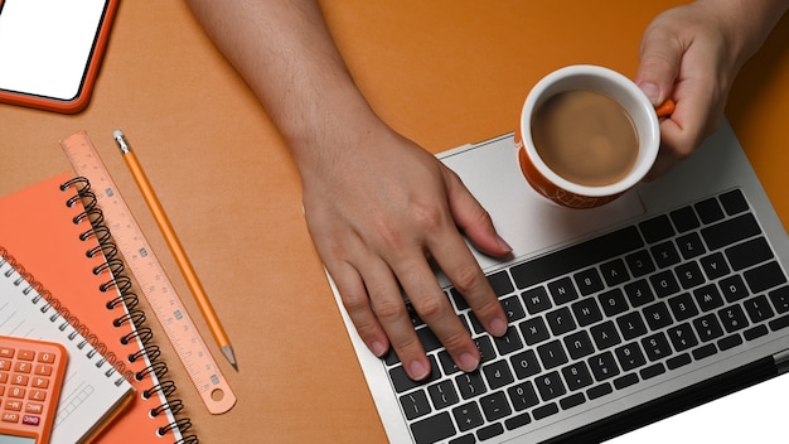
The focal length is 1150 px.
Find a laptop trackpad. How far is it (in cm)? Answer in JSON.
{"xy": [524, 203], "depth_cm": 80.0}
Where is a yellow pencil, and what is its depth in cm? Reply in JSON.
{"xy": [175, 246], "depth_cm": 77.8}
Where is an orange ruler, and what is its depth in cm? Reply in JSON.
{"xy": [151, 275], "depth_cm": 77.7}
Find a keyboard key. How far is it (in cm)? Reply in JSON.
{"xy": [576, 257], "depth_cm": 79.3}
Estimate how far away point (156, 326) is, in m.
0.770
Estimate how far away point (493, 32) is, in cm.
84.2
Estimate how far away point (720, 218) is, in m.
0.809
